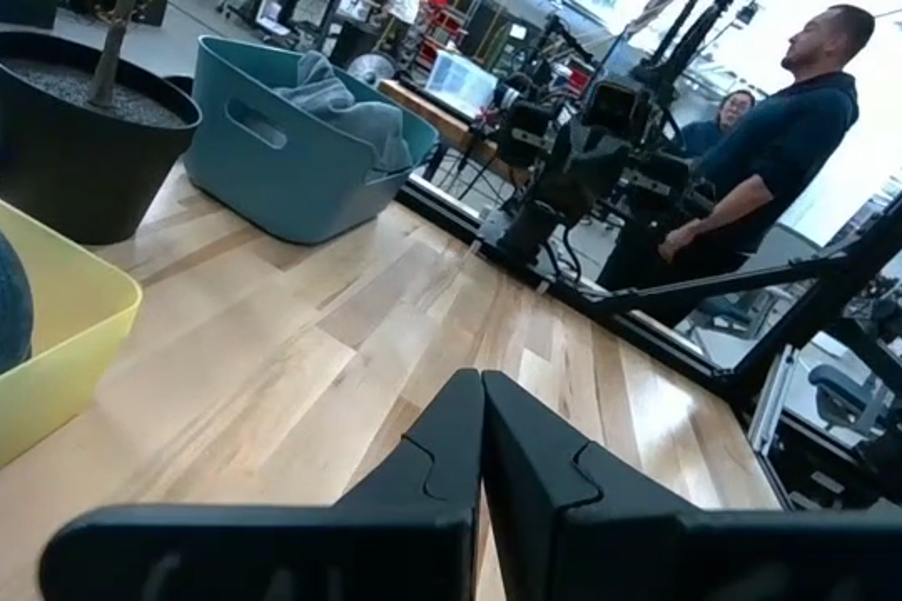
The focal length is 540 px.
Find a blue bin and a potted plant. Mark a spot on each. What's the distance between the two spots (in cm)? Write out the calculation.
Blue bin: pixel (273, 161), depth ~ 46.0 cm
Potted plant: pixel (94, 122), depth ~ 30.0 cm
Offset across the image ~ 5.6 cm
Depth offset = 46.0 - 30.0 = 16.0 cm
Distance = sqrt(offset across the image**2 + depth offset**2) = sqrt(5.6**2 + 16.0**2) = 17.0 cm
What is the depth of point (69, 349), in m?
0.209
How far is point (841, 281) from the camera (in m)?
0.672
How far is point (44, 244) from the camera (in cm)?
24.8
